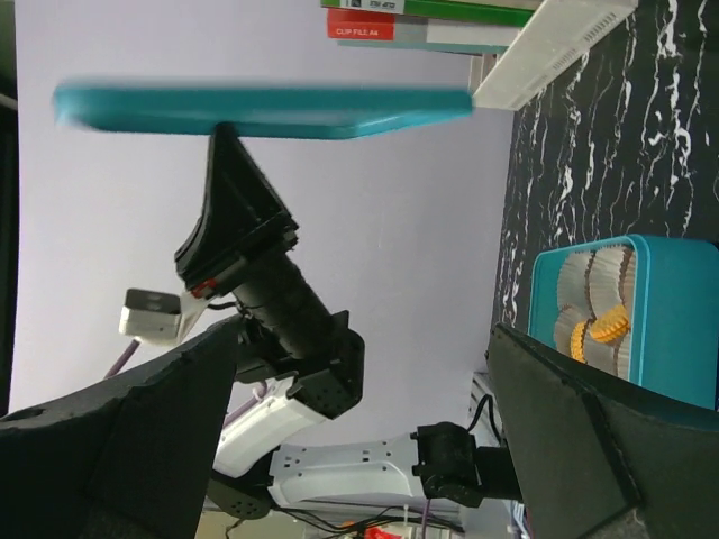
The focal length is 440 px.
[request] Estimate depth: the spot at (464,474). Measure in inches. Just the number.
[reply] 20.0
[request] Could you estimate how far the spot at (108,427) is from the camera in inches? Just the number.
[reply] 3.0
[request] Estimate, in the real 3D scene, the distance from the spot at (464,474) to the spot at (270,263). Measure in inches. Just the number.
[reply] 13.7
